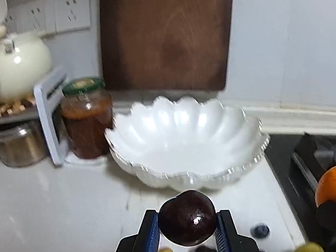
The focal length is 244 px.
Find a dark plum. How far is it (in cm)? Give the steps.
Pixel: (188, 217)
Endpoints: (162, 233), (214, 206)
Span in the image = sqrt((214 - 162)**2 + (233 - 206)**2) = 59 px
Real span ~ 2.9 cm
Depth = focal length * real span / span in the image = 244 * 2.9 / 59 = 12.0 cm
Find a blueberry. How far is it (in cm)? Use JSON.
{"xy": [261, 230], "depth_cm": 30.6}
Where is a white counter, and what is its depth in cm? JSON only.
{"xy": [12, 223], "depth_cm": 30.6}
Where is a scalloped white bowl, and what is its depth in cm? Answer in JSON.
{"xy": [186, 140], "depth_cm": 50.9}
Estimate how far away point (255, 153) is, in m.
0.408
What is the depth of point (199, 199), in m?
0.120
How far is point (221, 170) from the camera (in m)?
0.422
